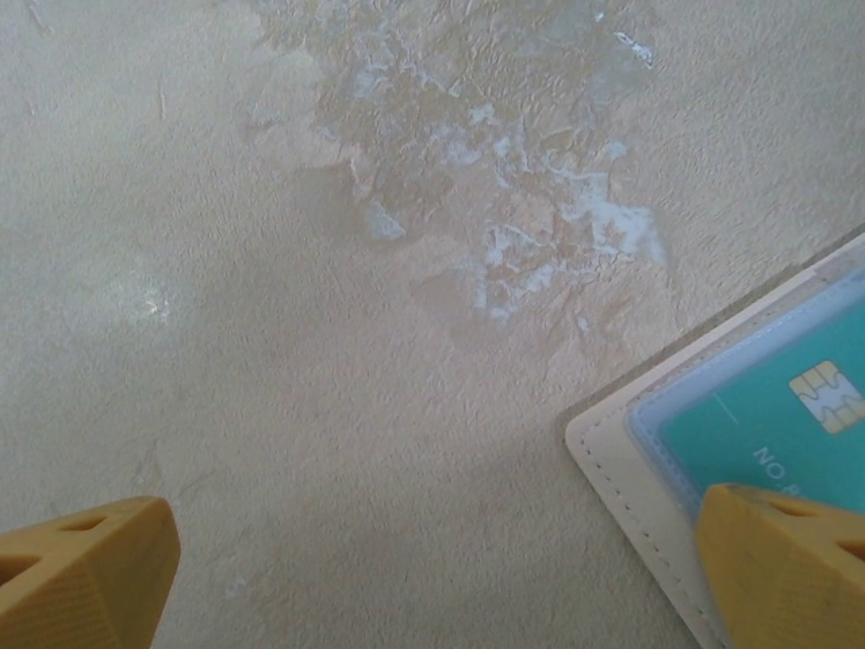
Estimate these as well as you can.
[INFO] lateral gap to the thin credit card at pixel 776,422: right 6.3 cm
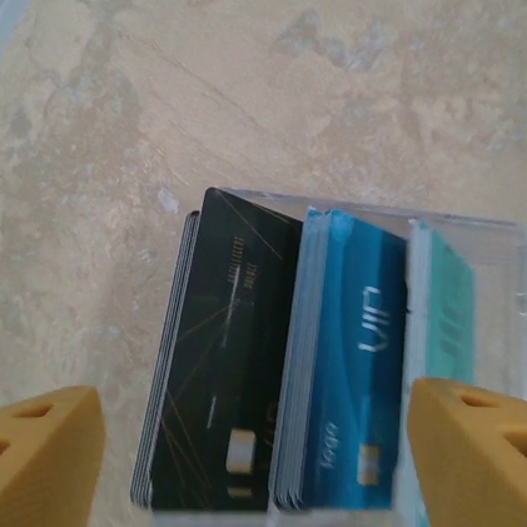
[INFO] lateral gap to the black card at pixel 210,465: left 1.1 cm
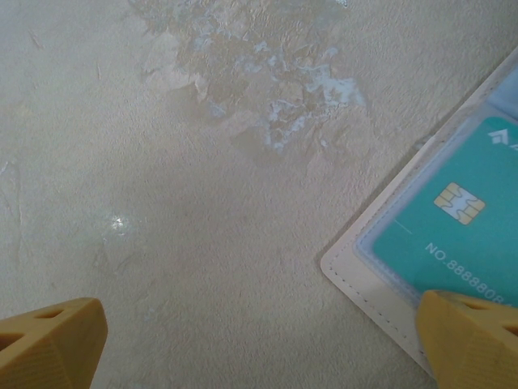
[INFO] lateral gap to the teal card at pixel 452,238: right 5.9 cm
